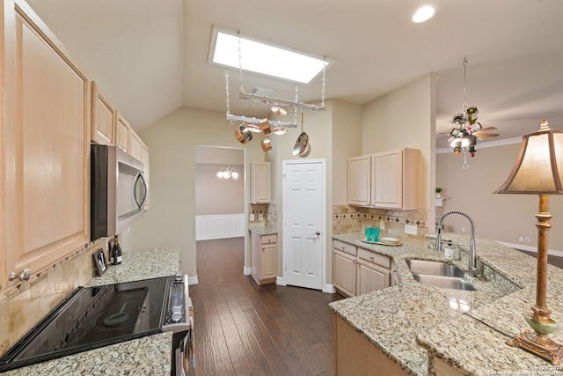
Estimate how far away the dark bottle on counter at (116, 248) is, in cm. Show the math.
Opposite edges: (115, 235), (117, 265)
Physical span ≈ 29.9 cm
Span in the image = √((117 − 115)² + (265 − 235)²) = 30 px
Focal length ≈ 220 px
Depth = focal length × physical span ÷ span in the image = 220 × 29.9 ÷ 30 = 219.3 cm
